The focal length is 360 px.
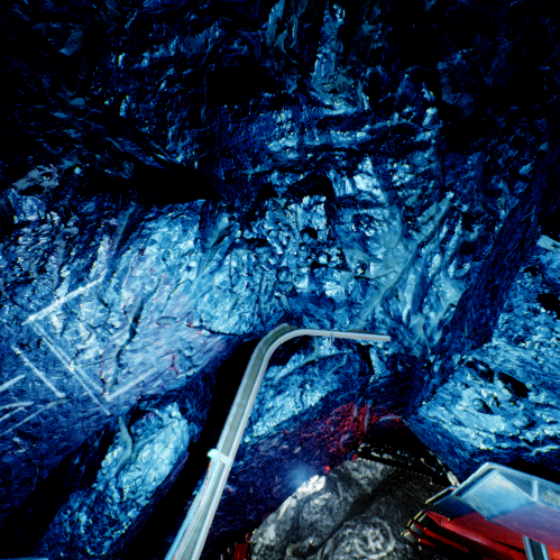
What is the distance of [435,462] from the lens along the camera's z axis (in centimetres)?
817

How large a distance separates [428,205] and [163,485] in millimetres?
4091

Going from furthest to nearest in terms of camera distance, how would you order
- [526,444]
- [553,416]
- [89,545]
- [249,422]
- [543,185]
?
[249,422]
[89,545]
[526,444]
[553,416]
[543,185]

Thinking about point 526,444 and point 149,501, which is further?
point 149,501

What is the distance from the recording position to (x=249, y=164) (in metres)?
3.54

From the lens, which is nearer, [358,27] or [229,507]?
[358,27]

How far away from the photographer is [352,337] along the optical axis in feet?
15.3

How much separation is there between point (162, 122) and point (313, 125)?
143 cm

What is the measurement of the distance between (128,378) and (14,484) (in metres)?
1.30

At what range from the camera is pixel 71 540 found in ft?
11.8

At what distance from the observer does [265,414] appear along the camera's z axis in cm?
455

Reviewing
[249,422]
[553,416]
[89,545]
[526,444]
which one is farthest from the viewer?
[249,422]

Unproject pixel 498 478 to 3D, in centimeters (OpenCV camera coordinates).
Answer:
(190, 171, 302)

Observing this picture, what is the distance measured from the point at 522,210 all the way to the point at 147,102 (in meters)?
3.26

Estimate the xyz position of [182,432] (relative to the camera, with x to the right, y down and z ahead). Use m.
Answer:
(-1.11, 1.76, 4.28)

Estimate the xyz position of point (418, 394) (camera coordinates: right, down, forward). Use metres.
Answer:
(1.59, 1.30, 4.03)

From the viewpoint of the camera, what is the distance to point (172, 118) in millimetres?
3416

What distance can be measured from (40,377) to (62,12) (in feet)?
9.43

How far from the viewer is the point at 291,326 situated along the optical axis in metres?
4.91

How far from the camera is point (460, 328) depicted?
314 cm

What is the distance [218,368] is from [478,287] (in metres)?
3.47

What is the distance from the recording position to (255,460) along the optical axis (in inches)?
185

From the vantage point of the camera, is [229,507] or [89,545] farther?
[229,507]
